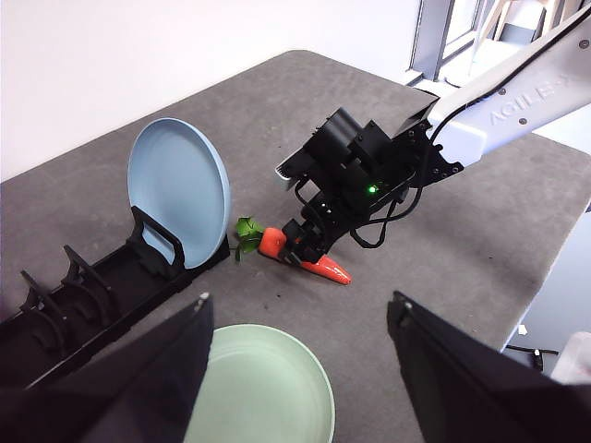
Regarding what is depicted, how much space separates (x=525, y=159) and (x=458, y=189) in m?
0.17

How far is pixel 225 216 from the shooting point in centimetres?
50.7

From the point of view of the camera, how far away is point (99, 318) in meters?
0.52

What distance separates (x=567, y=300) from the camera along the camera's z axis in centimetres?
145.9

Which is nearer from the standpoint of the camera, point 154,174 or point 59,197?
point 154,174

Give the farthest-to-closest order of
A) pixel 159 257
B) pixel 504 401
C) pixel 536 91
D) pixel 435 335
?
pixel 159 257 → pixel 536 91 → pixel 435 335 → pixel 504 401

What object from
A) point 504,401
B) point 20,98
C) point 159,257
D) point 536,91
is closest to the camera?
point 504,401

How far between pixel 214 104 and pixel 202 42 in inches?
5.35

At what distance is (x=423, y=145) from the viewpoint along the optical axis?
1.376 feet

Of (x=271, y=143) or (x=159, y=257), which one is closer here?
(x=159, y=257)

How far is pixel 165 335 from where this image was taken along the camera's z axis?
100 mm

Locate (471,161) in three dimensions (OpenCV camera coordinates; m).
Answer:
(0.166, -0.060, 0.414)

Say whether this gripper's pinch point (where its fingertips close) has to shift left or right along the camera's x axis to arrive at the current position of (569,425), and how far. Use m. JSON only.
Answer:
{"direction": "right", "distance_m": 0.037}

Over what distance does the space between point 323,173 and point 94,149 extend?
55.6 centimetres

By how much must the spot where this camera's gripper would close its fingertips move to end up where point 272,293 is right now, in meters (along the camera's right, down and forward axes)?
(-0.040, 0.069, 0.435)

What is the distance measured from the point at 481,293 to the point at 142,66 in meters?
0.75

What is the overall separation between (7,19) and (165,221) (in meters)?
0.40

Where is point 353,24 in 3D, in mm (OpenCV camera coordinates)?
(161, -627, 1333)

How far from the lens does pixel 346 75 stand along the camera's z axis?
40.56 inches

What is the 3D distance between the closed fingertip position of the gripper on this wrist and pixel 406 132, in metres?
0.33

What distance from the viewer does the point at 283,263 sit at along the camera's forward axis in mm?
605

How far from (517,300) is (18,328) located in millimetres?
638

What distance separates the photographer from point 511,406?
7.2 centimetres

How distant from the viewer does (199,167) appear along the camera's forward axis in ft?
1.79

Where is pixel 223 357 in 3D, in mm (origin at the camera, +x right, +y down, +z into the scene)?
(-91, 158, 488)

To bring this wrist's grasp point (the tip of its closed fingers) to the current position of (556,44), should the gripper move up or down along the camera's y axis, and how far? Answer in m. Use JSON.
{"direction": "up", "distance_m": 0.165}

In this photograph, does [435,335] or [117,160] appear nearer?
[435,335]
